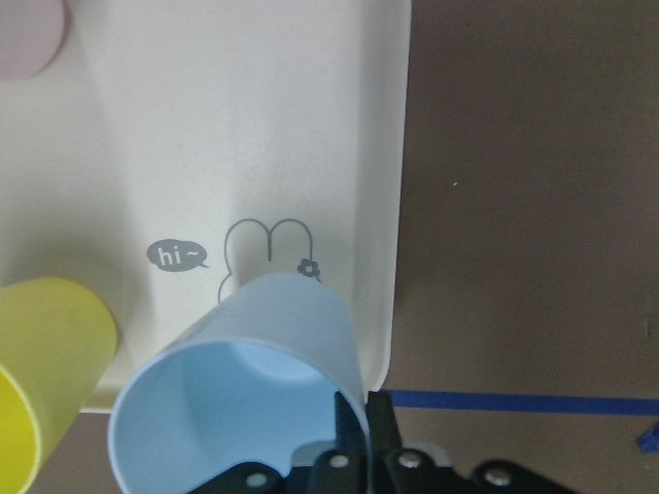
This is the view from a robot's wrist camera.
(1) How much distance separates the camera from the point at [8, 466]? Roughly is fine. Answer in a sentence.
Solution: The point at [8, 466] lies at roughly 0.18 m from the camera.
(2) Does the camera see the point at [158, 431] from a shorter distance than the point at [379, 363]? True or false?
Solution: true
(3) distance camera the point at [221, 287]
Roughly is fine. Answer in a sentence.
Solution: From where the picture was taken, the point at [221, 287] is about 0.23 m away.
(4) how far away is the point at [625, 351] from the camera in this shot
Roughly is fine. Answer in a sentence.
Solution: The camera sees the point at [625, 351] at a depth of 0.24 m.
(5) Give me the range from the camera to the point at [155, 38]. Roughly is fine. Answer in a sentence.
Solution: The distance from the camera to the point at [155, 38] is 0.20 m.
(6) How far back from the lens is the point at [42, 130]? Roughly is fine. Answer in a sentence.
Solution: The camera sees the point at [42, 130] at a depth of 0.21 m.
(7) What's the length of the vector from the point at [42, 130] to the point at [8, 466]? Roughly is fine. Reply in plain English.
Solution: Straight-line distance, the point at [42, 130] to the point at [8, 466]: 0.14 m.
(8) What's the as-the-crow-flies distance from the point at [625, 351] to the point at [221, 287]? Roughly is fine. Answer in a sentence.
Solution: In the real scene, the point at [625, 351] and the point at [221, 287] are separated by 0.21 m, point to point.
